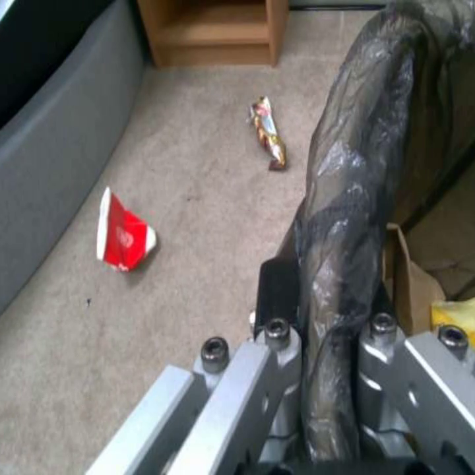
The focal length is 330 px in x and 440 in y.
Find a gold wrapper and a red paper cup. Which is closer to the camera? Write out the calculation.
Gold wrapper: pixel (262, 117), depth ≈ 81.6 cm
Red paper cup: pixel (125, 241), depth ≈ 64.1 cm
Depths: 64.1 < 81.6
Closer: red paper cup
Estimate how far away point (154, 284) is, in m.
0.629
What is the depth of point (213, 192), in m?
0.739
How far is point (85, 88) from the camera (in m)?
0.731
